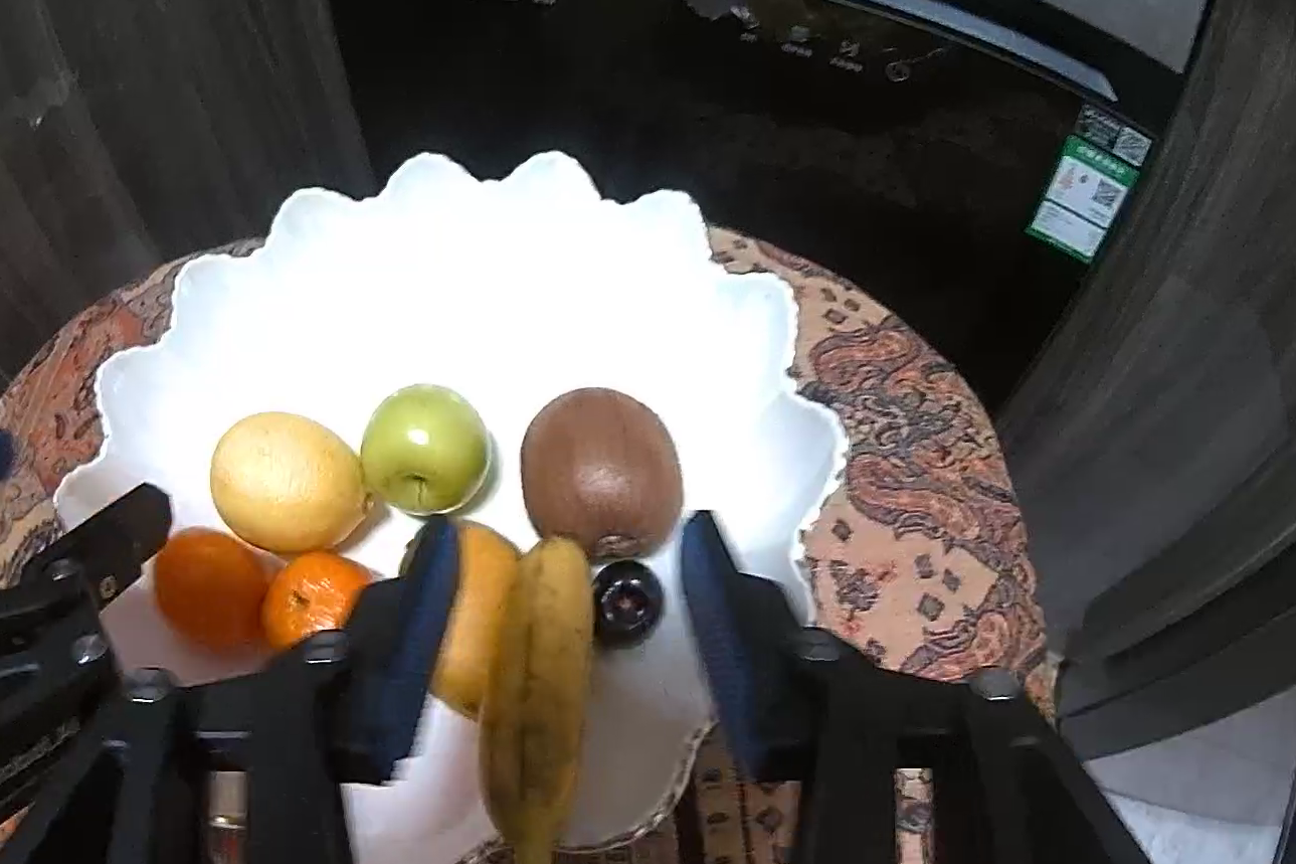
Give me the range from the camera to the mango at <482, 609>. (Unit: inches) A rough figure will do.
Roughly 7 inches.
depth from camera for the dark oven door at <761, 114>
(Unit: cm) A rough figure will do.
Depth: 33 centimetres.
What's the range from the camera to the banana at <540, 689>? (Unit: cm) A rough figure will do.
Roughly 14 centimetres from the viewpoint.
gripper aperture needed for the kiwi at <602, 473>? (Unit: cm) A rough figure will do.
5 centimetres or so.
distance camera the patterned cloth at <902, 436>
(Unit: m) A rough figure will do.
Looks like 0.25 metres.
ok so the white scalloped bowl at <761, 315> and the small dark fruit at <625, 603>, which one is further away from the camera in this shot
The white scalloped bowl, I'd say.
